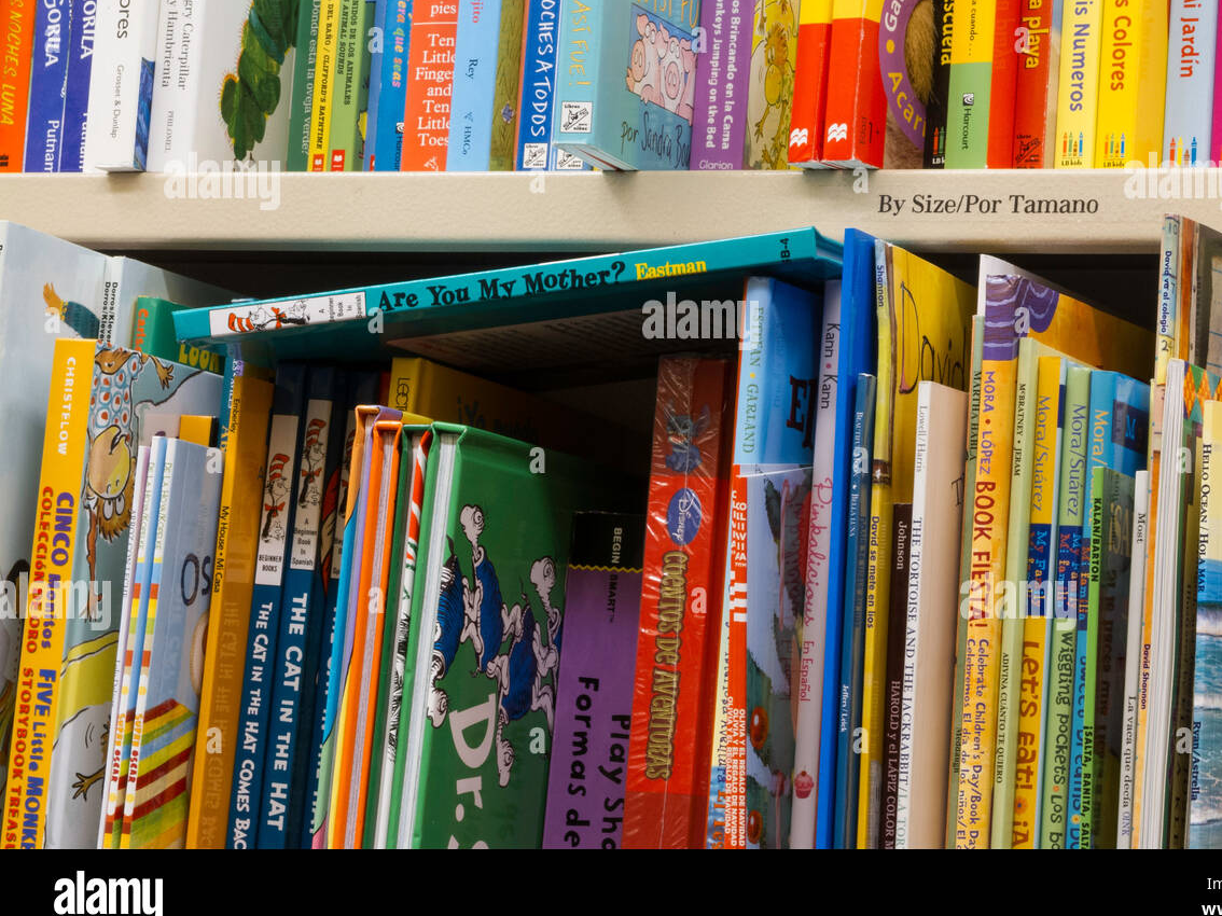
[request] Estimate how far from the lens the green book at column 1065, row 614 is.
[reply] 81.1cm
[request] Estimate the true distance between the green book at column 1065, row 614 and the blue book at column 495, row 296.
[reply] 23.5cm
[request] So is the red book at column 678, row 609 further from the camera than 200cm, would you say?
[reply] No
[request] What's the 3D distance the point at column 988, row 459 to the red book at column 678, row 609?
[reply] 12.6cm
[request] Which object has the greater depth, the white book at column 228, row 3 or the point at column 947, row 556?
[reply] The white book at column 228, row 3
[request] Give me the depth of the teal book at column 491, row 638.
[reply] 90.3cm
[request] Is the point at column 231, row 133 located more distant from the camera compared to the yellow book at column 902, row 364?
[reply] Yes
[request] I'm checking: the blue book at column 495, row 296 further than 160cm from the camera?
[reply] No
